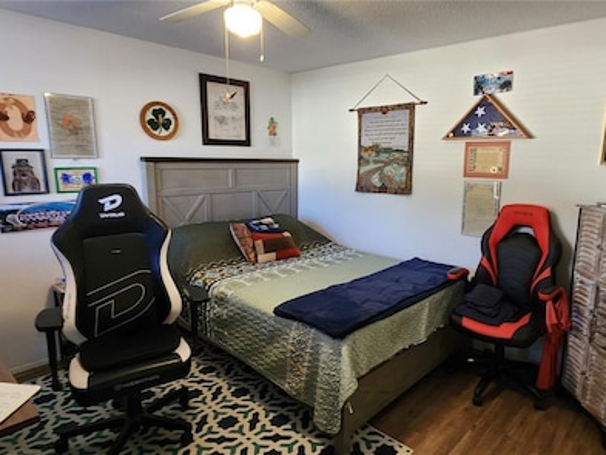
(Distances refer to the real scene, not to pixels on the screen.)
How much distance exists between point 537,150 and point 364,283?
1.53 m

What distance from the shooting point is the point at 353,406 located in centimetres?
198

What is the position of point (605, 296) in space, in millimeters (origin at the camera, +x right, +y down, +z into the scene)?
(1618, 371, 1850)

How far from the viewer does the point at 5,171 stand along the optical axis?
9.23 feet

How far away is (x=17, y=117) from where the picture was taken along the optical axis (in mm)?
2837

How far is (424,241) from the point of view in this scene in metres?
3.23

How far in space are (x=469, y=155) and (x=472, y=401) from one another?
177 centimetres

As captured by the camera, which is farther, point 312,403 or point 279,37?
point 279,37

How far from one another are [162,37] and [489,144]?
8.68 ft

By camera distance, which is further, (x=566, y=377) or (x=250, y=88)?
(x=250, y=88)

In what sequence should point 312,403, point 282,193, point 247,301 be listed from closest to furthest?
point 312,403 → point 247,301 → point 282,193

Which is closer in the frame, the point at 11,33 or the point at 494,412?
the point at 494,412

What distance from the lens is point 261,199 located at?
4065mm

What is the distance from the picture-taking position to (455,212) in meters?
2.98

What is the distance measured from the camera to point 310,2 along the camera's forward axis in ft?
7.40

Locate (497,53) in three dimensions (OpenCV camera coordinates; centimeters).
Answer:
(142, -127, 263)

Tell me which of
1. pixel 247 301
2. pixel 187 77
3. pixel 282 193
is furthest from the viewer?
pixel 282 193

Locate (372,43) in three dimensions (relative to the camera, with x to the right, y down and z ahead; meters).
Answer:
(0.56, -1.44, 2.96)

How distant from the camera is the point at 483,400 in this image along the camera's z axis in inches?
92.1

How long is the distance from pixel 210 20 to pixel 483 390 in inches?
120

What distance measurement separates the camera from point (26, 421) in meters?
1.22

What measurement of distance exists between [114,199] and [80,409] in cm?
130

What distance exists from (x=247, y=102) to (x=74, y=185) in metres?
1.67
